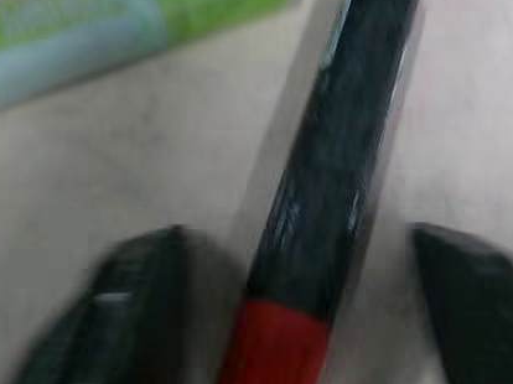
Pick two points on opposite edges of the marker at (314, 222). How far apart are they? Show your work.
Actual span ≈ 1.7 cm
Opposite edges: (272, 209), (356, 235)
Span in the image = √((356 − 272)² + (235 − 209)²) = 88 px
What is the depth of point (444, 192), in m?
0.105
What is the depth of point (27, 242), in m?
0.100
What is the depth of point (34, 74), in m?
0.108
